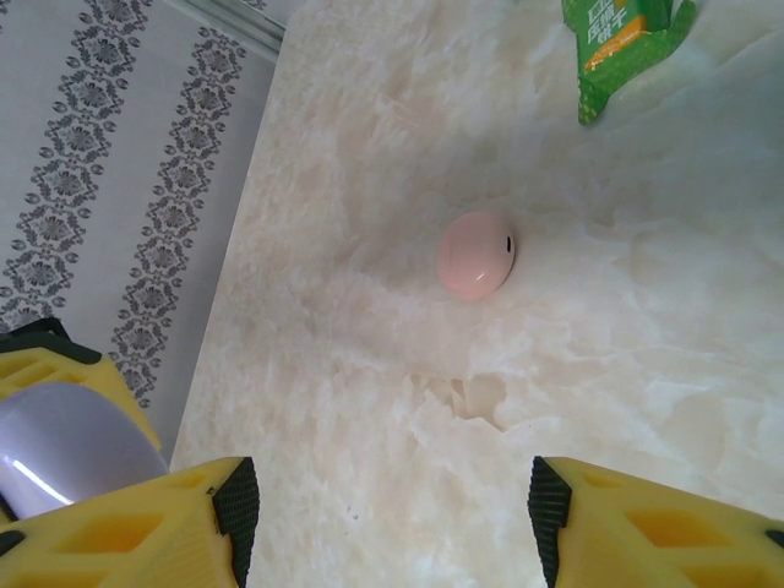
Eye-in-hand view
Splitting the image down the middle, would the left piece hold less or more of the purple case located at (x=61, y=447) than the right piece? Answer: more
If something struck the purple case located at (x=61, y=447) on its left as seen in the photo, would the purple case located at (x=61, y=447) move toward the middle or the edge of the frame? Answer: the middle
